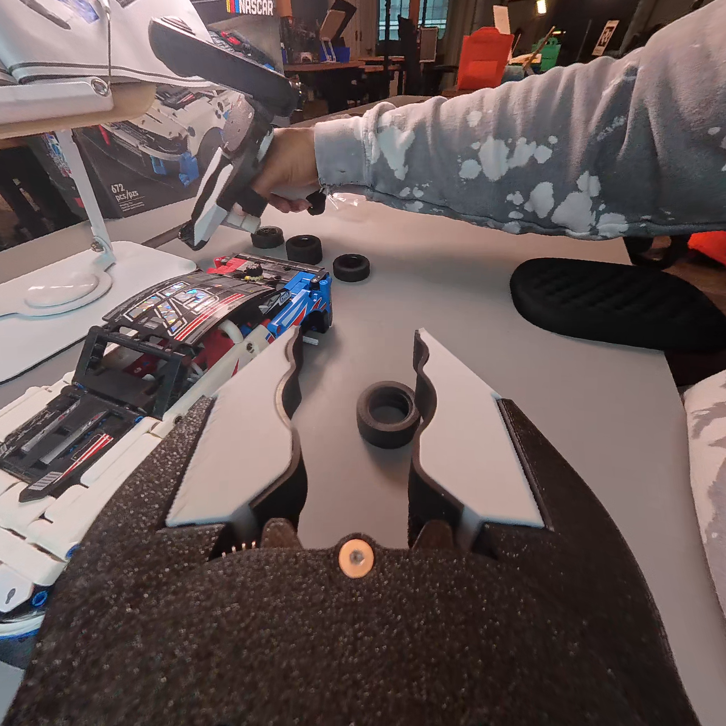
Operator: what is distance of the point at column 200, row 498 to the camera
No need to be exact.
Robot: 65 millimeters
Operator: nearer the camera? the black chair seat @ column 613, row 302 or the grey table @ column 560, row 386
Robot: the grey table
Operator: Can you tell how far the black rubber tyre @ column 387, row 414 is from the camera? No need to be exact.
Robot: 223 millimeters
